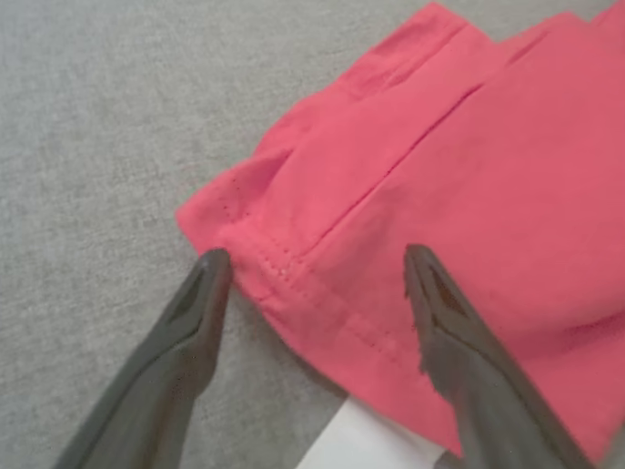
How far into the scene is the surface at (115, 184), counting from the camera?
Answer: Around 13.1 cm
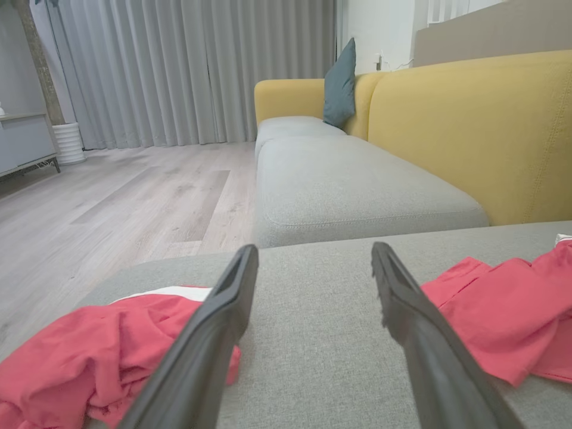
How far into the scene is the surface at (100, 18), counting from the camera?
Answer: Around 323.7 cm
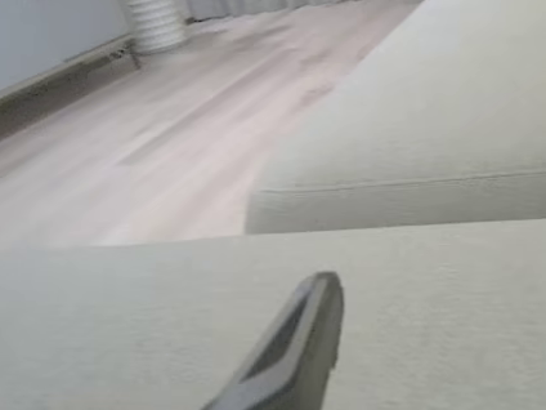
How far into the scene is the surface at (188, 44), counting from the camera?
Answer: Around 372.5 cm
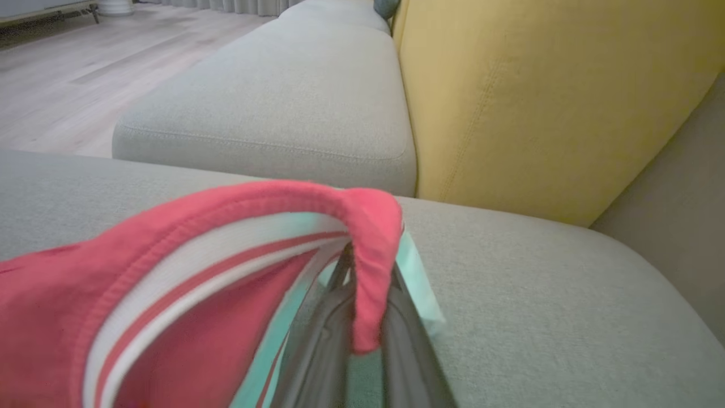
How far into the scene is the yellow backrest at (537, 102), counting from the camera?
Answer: Around 34.2 cm
